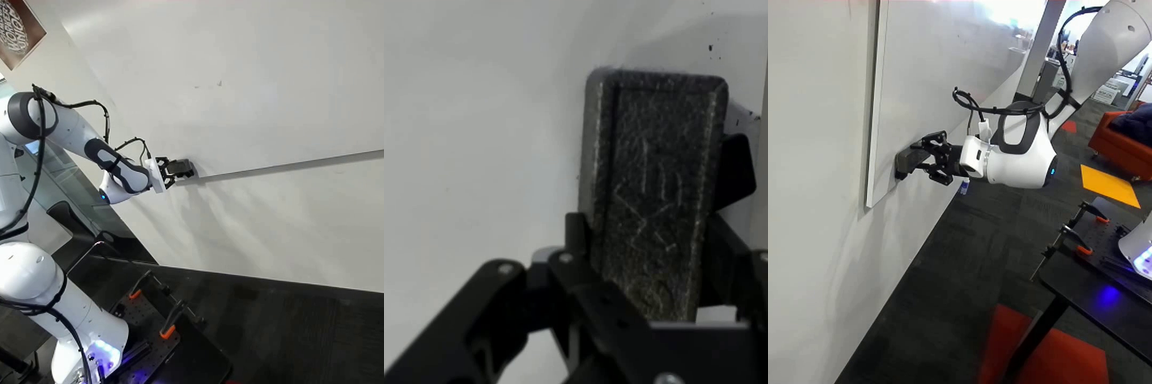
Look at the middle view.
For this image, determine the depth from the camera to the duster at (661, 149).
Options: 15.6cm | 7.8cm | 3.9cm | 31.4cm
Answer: 15.6cm
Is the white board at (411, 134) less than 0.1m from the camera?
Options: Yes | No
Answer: No
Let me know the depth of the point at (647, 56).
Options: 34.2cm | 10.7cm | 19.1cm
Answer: 19.1cm
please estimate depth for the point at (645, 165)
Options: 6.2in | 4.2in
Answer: 6.2in
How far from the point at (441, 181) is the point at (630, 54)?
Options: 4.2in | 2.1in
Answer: 4.2in
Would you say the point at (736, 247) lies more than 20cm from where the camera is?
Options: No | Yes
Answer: No
